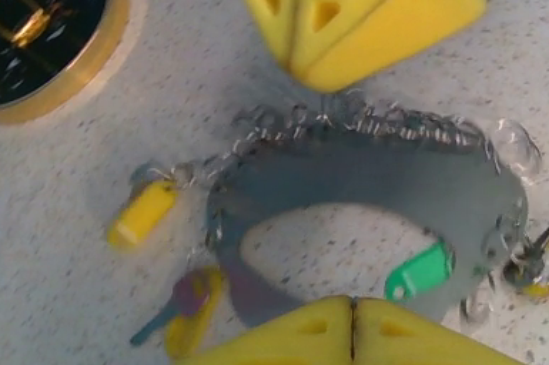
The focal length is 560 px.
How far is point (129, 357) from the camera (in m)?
0.287
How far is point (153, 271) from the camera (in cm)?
30.8
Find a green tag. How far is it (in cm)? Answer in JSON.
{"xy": [424, 271], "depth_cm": 25.3}
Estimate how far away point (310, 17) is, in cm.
9.6
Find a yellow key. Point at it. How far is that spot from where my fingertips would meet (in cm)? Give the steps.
Where the fingertips would meet: pixel (353, 331), depth ≈ 9.3 cm
Yellow key: pixel (154, 200), depth ≈ 32.1 cm
Forward = object depth - fingertip depth = 32.1 - 9.3 = 22.8 cm
Right of the fingertips ≈ -11.2 cm
Down from the fingertips ≈ 0.8 cm
Total distance = sqrt(forward^2 + right^2 + down^2) = sqrt(22.8^2 + (-11.2)^2 + 0.8^2) = 25.4 cm
